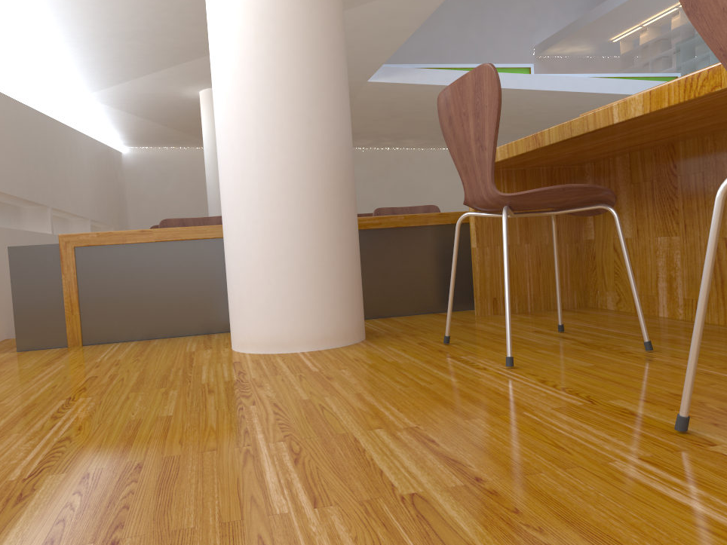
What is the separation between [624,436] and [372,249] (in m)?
1.78

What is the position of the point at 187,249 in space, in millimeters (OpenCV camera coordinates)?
(-663, -85, 2520)

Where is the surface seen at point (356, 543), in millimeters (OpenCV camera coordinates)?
(-7, 274, 674)

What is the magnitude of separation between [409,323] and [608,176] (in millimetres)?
897

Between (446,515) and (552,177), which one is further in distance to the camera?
(552,177)

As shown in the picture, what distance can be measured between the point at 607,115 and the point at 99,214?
8.84m

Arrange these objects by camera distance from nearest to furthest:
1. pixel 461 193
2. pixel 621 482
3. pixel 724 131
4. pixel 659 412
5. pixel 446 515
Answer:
pixel 446 515 < pixel 621 482 < pixel 659 412 < pixel 724 131 < pixel 461 193

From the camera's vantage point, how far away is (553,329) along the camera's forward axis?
2.07 meters

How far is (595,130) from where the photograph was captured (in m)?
1.70

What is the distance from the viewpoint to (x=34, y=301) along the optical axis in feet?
7.89

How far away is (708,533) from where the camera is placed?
2.12 ft

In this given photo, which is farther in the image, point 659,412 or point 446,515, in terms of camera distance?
point 659,412

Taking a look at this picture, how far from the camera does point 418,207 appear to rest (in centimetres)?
371

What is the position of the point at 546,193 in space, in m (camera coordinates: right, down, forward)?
(0.42, -0.18, 1.54)

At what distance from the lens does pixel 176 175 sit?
1298 cm

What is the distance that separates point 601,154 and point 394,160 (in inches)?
466

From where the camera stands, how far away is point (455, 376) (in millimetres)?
1459

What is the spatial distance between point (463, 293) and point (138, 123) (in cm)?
900

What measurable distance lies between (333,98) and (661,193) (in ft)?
3.58

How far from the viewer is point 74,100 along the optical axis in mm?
8756

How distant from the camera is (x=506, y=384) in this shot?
4.41ft

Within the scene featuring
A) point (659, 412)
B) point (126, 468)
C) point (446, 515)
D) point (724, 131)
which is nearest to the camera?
point (446, 515)
